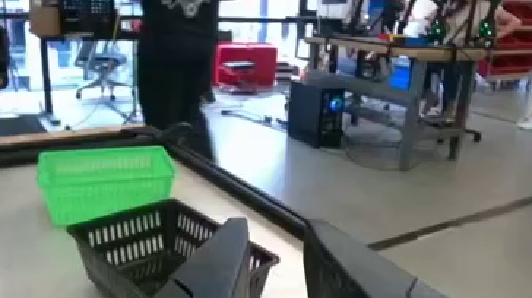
> How much more must the gripper move forward for its fingers to be level with the black basket at (136, 243)?
Close to 29.5 cm.
> The gripper needs to line up with the black basket at (136, 243); what side-to-side move does that take?
Close to 11.1 cm left.
